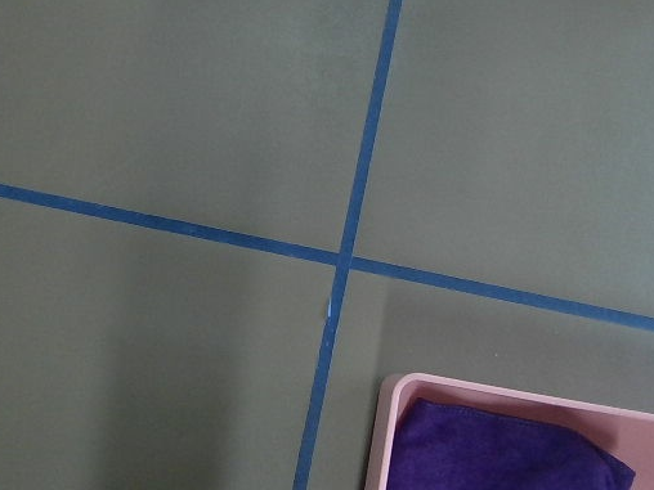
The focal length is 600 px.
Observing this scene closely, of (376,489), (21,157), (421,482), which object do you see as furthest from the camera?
(21,157)

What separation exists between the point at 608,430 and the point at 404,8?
360mm

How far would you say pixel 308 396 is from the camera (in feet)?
1.447

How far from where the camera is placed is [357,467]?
0.437m

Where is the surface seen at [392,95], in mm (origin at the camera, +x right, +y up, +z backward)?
(52, 119, -474)

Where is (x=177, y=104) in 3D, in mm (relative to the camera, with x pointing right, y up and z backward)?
(-117, 110, -463)

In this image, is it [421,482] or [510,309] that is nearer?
[421,482]

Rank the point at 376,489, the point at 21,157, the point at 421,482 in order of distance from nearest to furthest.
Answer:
the point at 376,489 → the point at 421,482 → the point at 21,157

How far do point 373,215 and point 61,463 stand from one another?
0.960 ft

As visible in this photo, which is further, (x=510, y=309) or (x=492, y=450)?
(x=510, y=309)

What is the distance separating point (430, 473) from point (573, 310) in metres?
0.165

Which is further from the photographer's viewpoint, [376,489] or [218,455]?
[218,455]

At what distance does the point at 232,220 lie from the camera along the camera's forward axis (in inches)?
17.87

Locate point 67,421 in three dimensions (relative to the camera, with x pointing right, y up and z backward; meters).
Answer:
(-0.188, -0.128, -0.428)

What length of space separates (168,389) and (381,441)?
0.166 m

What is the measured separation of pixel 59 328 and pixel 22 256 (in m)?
0.062

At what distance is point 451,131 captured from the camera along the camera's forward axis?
473mm

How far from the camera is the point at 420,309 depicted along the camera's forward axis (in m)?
0.454

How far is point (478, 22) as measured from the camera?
48.6 centimetres

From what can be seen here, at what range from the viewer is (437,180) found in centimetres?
46.7

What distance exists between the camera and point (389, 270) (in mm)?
456

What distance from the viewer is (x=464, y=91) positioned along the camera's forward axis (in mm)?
478

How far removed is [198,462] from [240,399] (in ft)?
0.174
